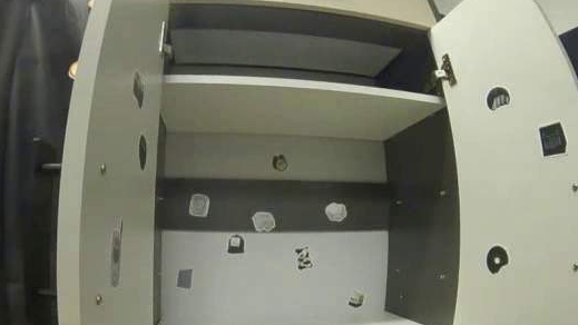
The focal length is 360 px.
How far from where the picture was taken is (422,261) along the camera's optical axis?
62.9cm

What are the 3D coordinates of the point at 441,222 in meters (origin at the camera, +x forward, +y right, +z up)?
(0.586, 0.276, -0.110)

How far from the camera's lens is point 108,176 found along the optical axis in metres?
0.230

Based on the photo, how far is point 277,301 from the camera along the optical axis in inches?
27.24

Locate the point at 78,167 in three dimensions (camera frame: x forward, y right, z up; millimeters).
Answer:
(179, -120, -1)

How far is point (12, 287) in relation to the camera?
0.579m

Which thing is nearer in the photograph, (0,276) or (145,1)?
(145,1)

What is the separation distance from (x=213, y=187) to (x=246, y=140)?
0.133 meters

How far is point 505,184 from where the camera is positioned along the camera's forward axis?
0.435 m

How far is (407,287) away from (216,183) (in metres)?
0.467

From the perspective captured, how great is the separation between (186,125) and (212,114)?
0.084 meters

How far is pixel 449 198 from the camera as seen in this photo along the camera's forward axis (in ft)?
1.868

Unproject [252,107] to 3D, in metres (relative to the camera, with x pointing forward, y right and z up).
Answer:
(0.611, -0.061, 0.109)

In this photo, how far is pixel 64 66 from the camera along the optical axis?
2.558ft

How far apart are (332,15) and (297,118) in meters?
0.231

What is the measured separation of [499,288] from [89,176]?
1.673 ft

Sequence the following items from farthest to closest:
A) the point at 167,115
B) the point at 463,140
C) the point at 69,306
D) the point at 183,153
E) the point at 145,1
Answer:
the point at 183,153 > the point at 167,115 > the point at 463,140 > the point at 145,1 > the point at 69,306

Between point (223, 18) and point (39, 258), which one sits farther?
point (39, 258)

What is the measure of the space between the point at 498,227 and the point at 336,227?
37.8 cm

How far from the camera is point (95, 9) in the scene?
207 mm

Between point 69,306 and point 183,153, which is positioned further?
point 183,153

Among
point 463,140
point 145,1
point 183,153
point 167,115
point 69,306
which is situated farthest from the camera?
point 183,153

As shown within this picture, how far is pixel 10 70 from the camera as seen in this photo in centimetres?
69.5
